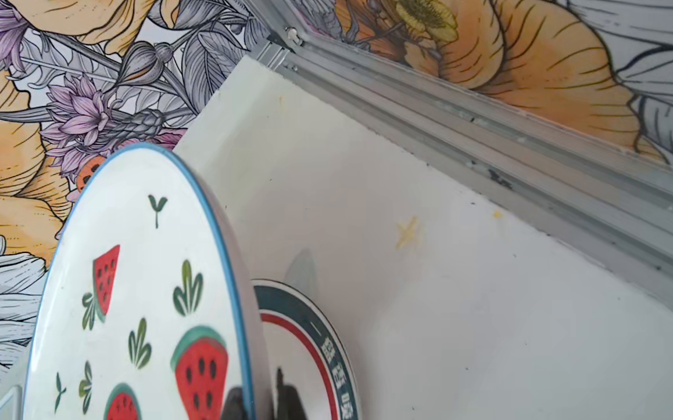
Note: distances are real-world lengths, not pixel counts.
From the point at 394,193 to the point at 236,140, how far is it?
0.198 metres

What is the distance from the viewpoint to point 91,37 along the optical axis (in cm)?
37.2

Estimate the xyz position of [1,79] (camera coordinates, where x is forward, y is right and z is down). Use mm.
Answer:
(336, -342, -125)

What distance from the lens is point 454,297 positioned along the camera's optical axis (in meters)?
0.248

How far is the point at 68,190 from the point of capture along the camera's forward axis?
432 mm

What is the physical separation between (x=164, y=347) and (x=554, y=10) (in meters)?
0.238

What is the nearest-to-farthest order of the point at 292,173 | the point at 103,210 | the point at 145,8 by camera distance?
the point at 103,210, the point at 292,173, the point at 145,8

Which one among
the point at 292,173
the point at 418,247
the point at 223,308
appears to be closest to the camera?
the point at 223,308

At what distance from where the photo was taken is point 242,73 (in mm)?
453

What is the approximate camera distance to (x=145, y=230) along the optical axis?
153 millimetres

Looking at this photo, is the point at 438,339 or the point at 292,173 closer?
the point at 438,339

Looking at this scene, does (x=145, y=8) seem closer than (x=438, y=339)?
No

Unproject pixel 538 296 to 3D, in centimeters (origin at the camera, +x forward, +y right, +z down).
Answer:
(23.0, 10.1, 4.1)

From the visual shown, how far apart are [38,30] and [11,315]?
1.169 ft

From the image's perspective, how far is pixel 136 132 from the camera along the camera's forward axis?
1.484ft

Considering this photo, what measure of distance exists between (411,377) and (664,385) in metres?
0.106

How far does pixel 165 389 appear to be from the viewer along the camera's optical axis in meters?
0.129

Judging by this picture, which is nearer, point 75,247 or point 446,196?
point 75,247

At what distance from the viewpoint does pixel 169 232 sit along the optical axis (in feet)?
0.459

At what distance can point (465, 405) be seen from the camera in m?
0.225

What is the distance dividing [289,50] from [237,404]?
43.3 cm

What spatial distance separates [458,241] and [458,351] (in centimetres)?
5.9

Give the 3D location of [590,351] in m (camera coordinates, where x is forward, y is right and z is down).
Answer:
(0.213, 0.115, 0.061)
